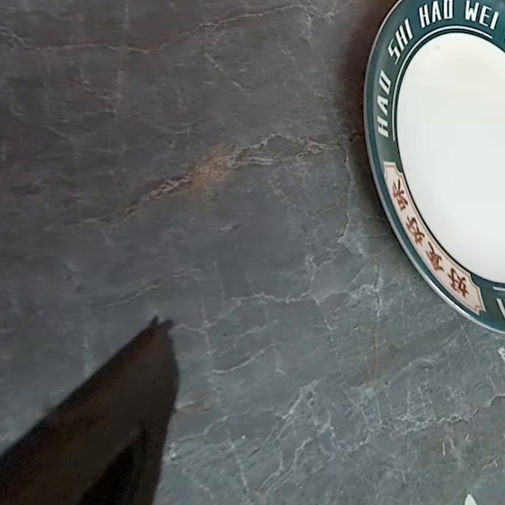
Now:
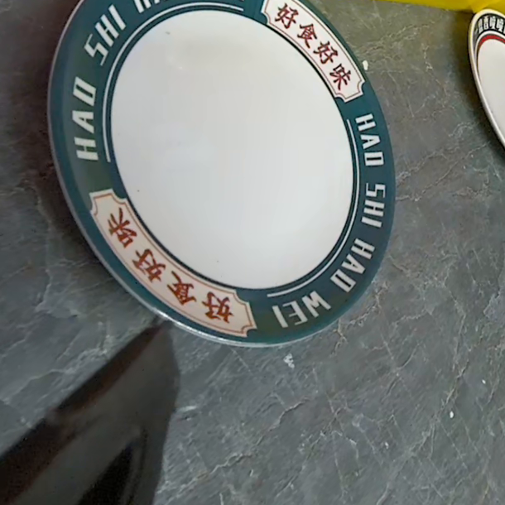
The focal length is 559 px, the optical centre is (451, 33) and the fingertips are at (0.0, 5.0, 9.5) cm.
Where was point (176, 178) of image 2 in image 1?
[434, 167]
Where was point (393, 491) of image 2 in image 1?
out of view
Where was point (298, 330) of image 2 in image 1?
out of view
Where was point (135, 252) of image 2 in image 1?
[406, 217]
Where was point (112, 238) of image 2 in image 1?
[394, 200]
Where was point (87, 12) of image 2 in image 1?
[392, 22]
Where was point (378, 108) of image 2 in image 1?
out of view
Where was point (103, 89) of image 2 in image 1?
[395, 84]
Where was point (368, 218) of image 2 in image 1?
out of view
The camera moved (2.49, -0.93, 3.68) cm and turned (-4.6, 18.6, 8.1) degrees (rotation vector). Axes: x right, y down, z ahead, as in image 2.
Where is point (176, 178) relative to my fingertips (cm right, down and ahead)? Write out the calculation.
Same point in image 1: (434, 167)
Lens distortion: small
Corrected for the turn = (434, 167) rotated by (4.6, -18.6, -8.1) degrees = (264, 141)
Parallax in x = 264 - 176 = 88 px
Pixels from centre = 264 - 451 = -187 px
Depth = (focal length × move right - pixels from centre × move ahead) / parallax = (559 × 2.49 - (-187) × 3.68) / 88 = (1391.91 - (-688.16)) / 88 = 2080.07 / 88 = 23.6 cm
Right of the camera ≈ -11.7 cm
Down from the camera ≈ 5.8 cm
From the fingertips = (right, down, depth) - fingertips = (-11.7, 5.8, 23.6) - (0.0, 5.0, 9.5) = (-11.7, 0.8, 14.1) cm
Between the fingers? no
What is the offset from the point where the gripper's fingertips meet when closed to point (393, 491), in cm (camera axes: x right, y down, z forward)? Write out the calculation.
Same point in image 1: out of view, so can't triangulate
Estimated depth ≈ 26.1 cm
Right of the camera ≈ -2.7 cm
Down from the camera ≈ 20.1 cm
From the fingertips = (right, down, depth) - fingertips = (-2.7, 20.1, 26.1) - (0.0, 5.0, 9.5) = (-2.7, 15.1, 16.6) cm
Between the fingers? no
